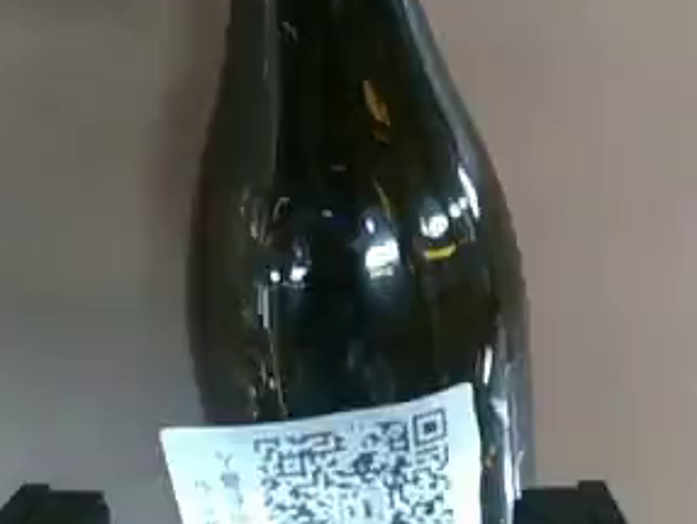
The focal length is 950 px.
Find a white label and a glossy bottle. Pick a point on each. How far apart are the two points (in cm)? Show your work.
White label: pixel (339, 503), depth ≈ 20.9 cm
Glossy bottle: pixel (357, 271), depth ≈ 20.6 cm
Offset in the image plane ≈ 5.2 cm
Depth offset = 20.9 - 20.6 = 0.3 cm
Total distance = √(offset in the image plane² + depth offset²) = √(5.2² + 0.3²) = 5.2 cm
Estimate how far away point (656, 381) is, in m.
0.34
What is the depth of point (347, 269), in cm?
20.6
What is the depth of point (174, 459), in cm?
21.5
